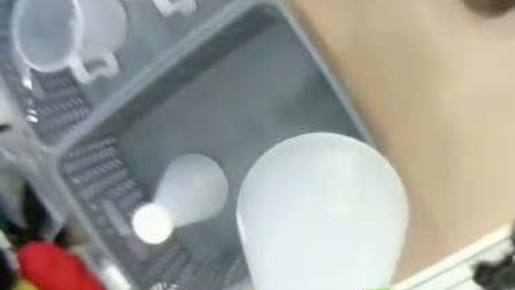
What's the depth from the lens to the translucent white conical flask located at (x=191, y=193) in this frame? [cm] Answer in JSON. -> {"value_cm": 54.0}
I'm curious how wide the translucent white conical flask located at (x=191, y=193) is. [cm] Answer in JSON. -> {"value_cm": 6.5}
